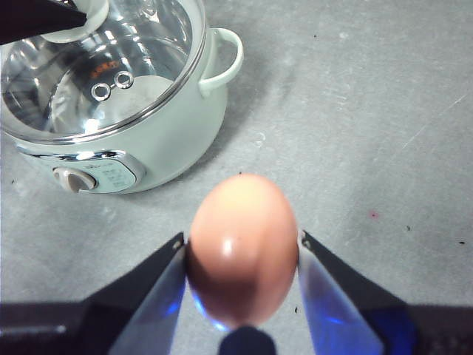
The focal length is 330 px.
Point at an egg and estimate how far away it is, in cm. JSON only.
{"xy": [242, 245], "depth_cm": 10.7}
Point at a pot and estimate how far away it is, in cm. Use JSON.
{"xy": [114, 103], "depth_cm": 44.1}
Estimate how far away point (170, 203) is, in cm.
40.2
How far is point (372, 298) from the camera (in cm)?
8.3
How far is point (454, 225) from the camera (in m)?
0.355
